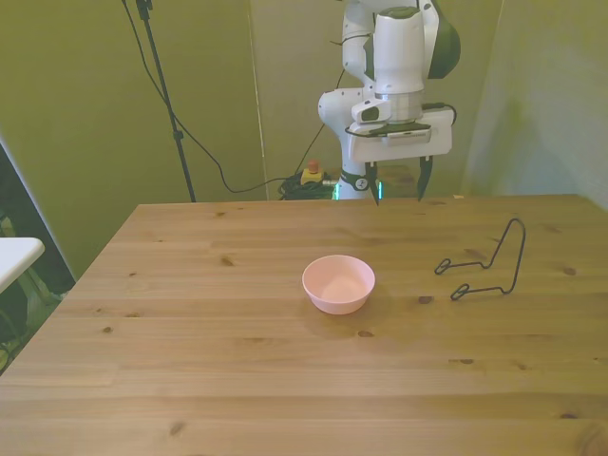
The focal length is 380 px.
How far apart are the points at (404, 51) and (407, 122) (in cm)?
11.8
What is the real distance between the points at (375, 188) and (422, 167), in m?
0.098
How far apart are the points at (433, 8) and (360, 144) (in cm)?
31.3
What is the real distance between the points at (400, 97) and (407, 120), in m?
0.042
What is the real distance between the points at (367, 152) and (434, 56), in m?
0.210
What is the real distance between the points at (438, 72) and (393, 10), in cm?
15.7
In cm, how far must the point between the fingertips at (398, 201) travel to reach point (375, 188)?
6.3
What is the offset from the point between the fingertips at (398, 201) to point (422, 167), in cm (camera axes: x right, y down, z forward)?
3.5, -6.4, -4.5
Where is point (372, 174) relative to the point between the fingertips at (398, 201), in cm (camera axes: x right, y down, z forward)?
-6.0, -5.2, -3.9
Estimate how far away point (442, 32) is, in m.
0.683
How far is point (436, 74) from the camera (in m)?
0.717
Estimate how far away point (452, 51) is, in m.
0.686
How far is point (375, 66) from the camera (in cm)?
65.5
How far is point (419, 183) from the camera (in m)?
0.759
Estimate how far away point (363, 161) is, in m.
0.723
